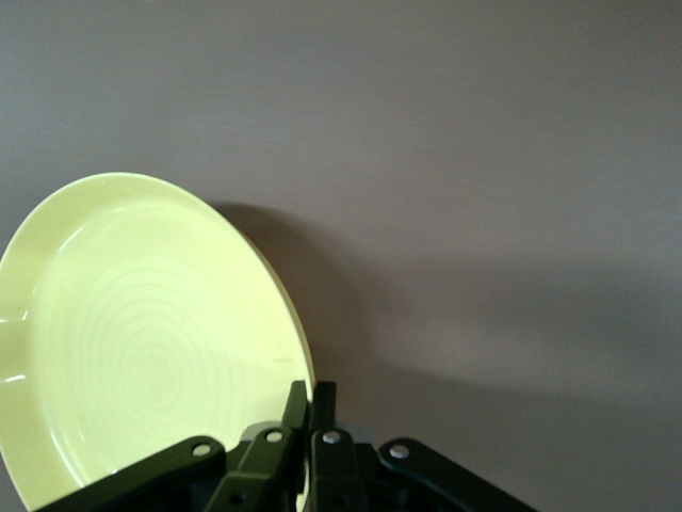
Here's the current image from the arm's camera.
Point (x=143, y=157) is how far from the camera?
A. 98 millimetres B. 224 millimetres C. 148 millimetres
B.

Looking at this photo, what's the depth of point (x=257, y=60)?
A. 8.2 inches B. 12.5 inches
A.

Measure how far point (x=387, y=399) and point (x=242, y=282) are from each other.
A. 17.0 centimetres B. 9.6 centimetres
B.

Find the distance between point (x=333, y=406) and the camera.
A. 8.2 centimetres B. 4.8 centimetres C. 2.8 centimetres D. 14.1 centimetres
D.

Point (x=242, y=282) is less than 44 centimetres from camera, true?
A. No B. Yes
B.

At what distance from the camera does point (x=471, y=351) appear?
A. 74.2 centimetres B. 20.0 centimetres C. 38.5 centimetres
B.

